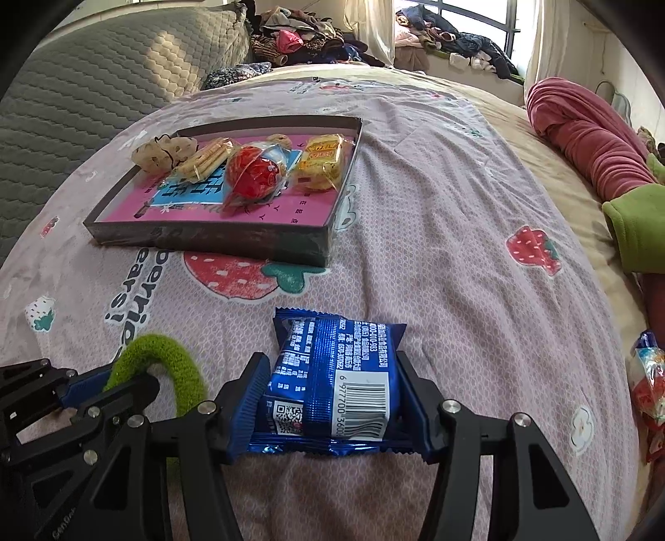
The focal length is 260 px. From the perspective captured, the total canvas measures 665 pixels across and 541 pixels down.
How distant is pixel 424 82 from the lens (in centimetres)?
74.8

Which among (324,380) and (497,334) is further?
(497,334)

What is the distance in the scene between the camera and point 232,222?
160 millimetres

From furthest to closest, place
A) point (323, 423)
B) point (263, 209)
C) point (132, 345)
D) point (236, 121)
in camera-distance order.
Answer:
1. point (236, 121)
2. point (263, 209)
3. point (132, 345)
4. point (323, 423)

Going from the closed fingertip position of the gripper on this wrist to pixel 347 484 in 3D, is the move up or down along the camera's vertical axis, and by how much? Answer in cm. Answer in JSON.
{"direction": "down", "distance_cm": 5.0}

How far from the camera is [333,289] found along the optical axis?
0.163 metres

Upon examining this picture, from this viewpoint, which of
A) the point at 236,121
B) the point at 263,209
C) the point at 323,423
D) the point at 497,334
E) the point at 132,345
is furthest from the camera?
the point at 236,121

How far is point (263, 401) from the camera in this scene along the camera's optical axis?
91 millimetres

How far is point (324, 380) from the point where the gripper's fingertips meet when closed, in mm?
33

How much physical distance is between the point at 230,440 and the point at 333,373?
0.049 meters

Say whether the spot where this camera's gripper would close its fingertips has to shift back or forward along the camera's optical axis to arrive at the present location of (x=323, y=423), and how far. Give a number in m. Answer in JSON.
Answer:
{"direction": "back", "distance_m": 0.043}

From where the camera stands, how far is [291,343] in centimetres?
10.9

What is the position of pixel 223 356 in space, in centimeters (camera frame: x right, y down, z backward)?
(-6.0, 3.6, -13.2)

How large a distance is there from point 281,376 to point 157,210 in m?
0.247

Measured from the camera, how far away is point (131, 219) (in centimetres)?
22.2

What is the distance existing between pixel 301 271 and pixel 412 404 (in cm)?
11.7

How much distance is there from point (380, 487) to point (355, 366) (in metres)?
0.061

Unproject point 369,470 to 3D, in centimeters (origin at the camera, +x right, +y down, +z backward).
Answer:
(1.8, 8.2, -9.6)

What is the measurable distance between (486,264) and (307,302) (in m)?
0.135

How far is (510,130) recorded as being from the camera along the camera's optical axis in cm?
42.3

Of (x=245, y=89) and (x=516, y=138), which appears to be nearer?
(x=516, y=138)

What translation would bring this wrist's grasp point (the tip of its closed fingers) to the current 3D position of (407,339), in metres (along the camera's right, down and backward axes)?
(0.042, -0.009, -0.008)

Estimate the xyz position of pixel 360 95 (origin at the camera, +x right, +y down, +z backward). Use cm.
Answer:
(6.5, -42.0, -42.7)

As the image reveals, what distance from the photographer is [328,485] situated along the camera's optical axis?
9.0cm

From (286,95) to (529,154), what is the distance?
1.733 ft

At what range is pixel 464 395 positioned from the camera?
0.371 ft
